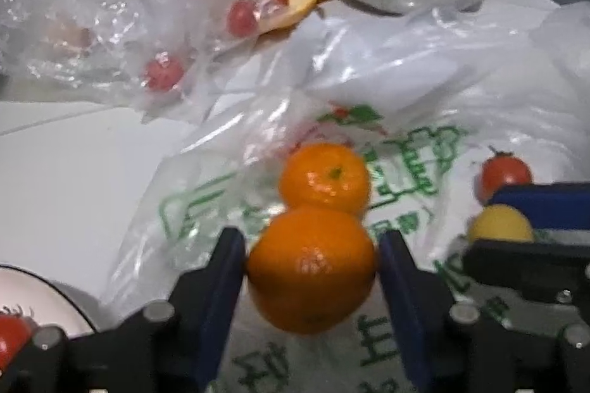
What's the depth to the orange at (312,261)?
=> 10.6 centimeters
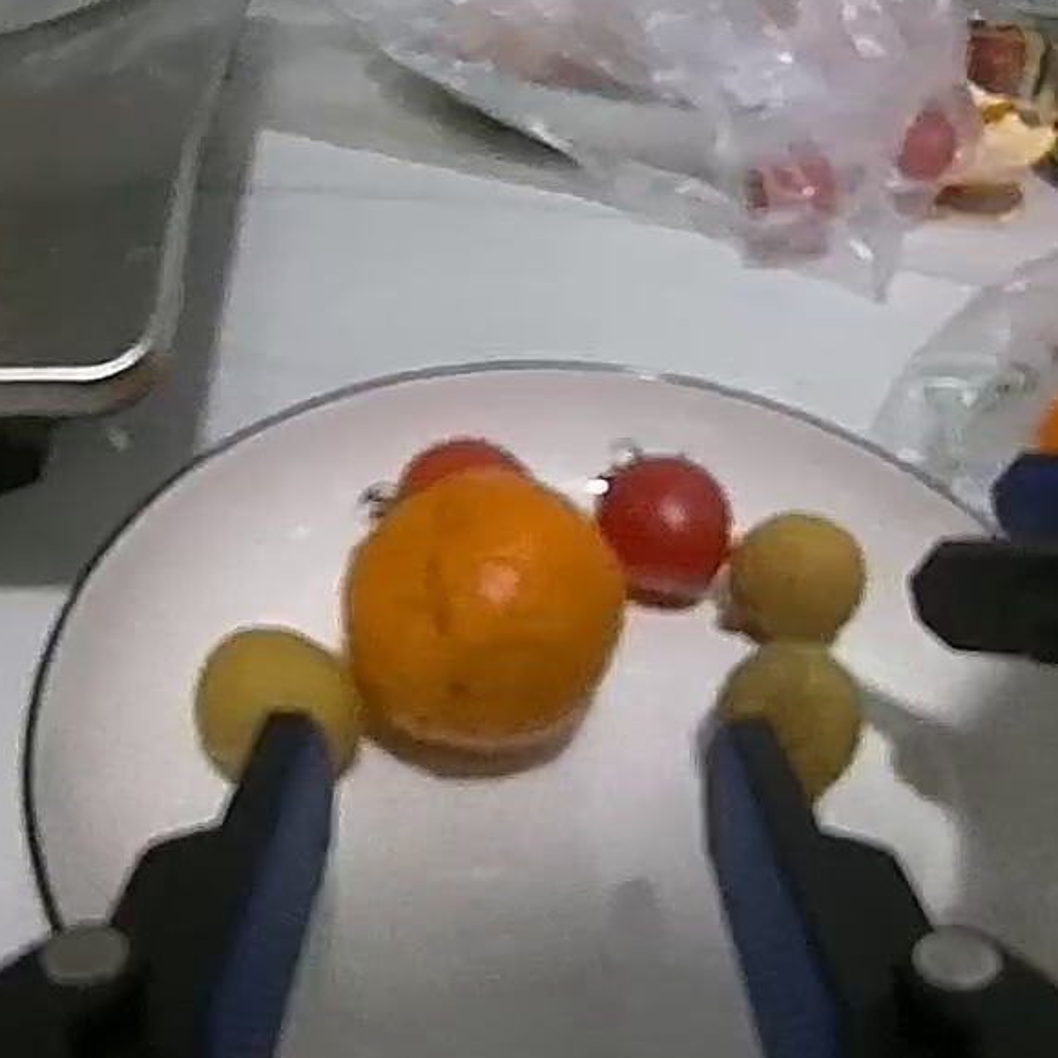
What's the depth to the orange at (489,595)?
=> 16.0 centimeters
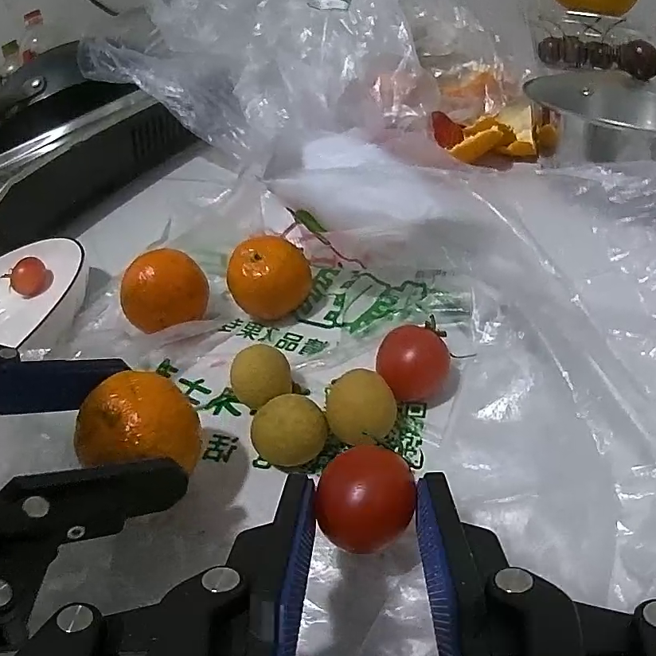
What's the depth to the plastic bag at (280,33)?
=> 30.4 centimeters
